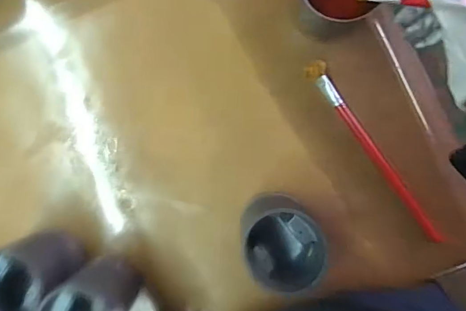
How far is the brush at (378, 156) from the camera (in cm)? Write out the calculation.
Edges: (311, 63), (443, 241)
Real size parallel to the image plane ≈ 28.3 cm
Size in the image = √((443 − 311)² + (241 − 63)²) = 222 px
Focal length ≈ 350 px
Distance from the camera = focal length × real size ÷ size in the image = 350 × 28.3 ÷ 222 = 44.6 cm
